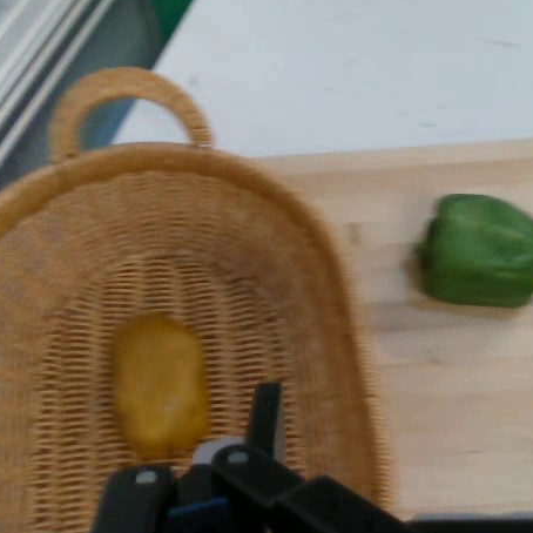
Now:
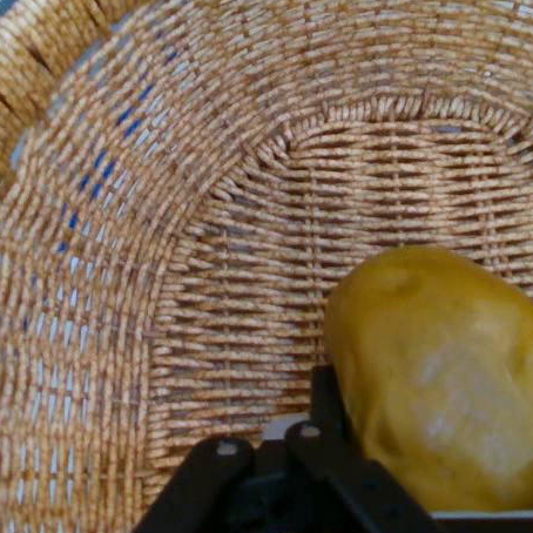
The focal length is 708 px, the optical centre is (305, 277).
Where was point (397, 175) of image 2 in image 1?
[157, 283]
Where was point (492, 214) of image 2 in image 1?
[201, 297]
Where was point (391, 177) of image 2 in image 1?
[155, 284]
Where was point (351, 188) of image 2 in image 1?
[135, 290]
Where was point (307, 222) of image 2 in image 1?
[113, 306]
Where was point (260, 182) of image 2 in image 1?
[91, 290]
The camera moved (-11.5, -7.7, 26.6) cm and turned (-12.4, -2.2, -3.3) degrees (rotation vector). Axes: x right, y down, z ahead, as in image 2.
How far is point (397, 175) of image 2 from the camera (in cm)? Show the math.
Same point in image 1: (157, 283)
Lens distortion: small
With the camera's turn undone = (157, 283) rotated by (12.4, 2.2, 3.3) degrees = (187, 120)
Disparity in x = 187 - 397 = -210 px
Pixels from centre = 187 - 305 = -118 px
Depth = (focal length * move right - pixels from centre * move ahead) / disparity = (708 * (-11.5) - (-118) * 26.6) / (-210) = (-8142 - (-3138.8)) / (-210) = -5003.2 / (-210) = 23.8 cm
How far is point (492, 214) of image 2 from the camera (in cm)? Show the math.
Same point in image 1: (201, 297)
Lens distortion: small
With the camera's turn undone = (201, 297) rotated by (12.4, 2.2, 3.3) degrees = (231, 137)
Disparity in x = 231 - 492 = -261 px
Pixels from centre = 231 - 305 = -74 px
Depth = (focal length * move right - pixels from centre * move ahead) / disparity = (708 * (-11.5) - (-74) * 26.6) / (-261) = (-8142 - (-1968.4)) / (-261) = -6173.6 / (-261) = 23.7 cm
